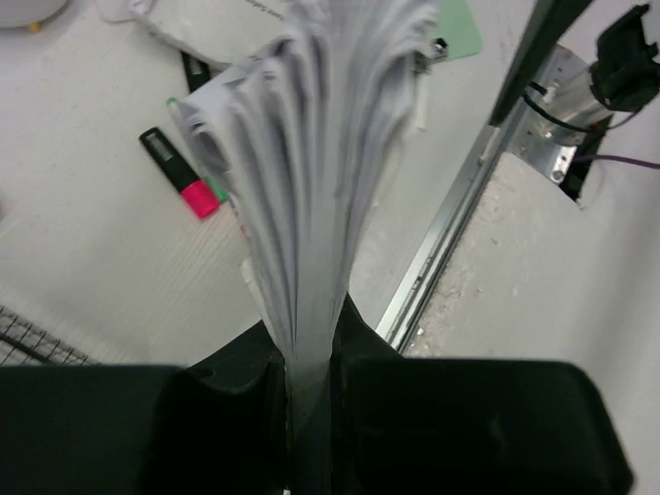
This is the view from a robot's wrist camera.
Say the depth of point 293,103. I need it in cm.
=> 9.8 centimetres.
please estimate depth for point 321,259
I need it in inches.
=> 3.9 inches.
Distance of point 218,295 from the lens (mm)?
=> 409 millimetres.
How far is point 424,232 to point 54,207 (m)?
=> 0.389 metres.
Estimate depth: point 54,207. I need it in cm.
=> 38.3 centimetres.
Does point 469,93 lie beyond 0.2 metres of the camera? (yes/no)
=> Yes.
